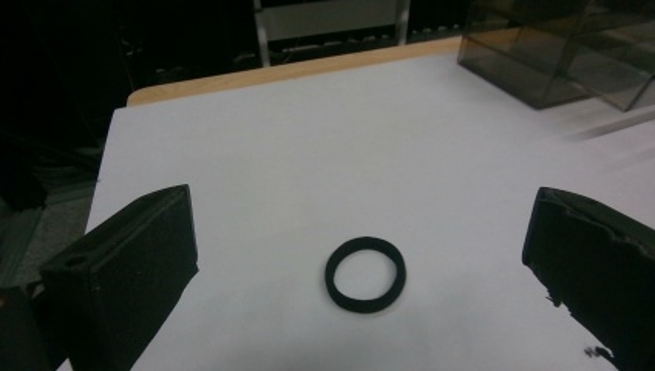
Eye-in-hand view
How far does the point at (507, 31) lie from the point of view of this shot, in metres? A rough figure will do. About 0.34 m.
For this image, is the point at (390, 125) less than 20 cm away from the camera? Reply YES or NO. NO.
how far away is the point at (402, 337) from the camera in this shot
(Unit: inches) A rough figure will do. About 7 in.
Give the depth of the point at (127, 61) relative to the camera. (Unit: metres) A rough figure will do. About 1.28 m.
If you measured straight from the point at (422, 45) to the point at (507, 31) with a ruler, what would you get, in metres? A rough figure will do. About 0.20 m.
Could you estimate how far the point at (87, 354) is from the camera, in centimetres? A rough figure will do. About 6 cm.
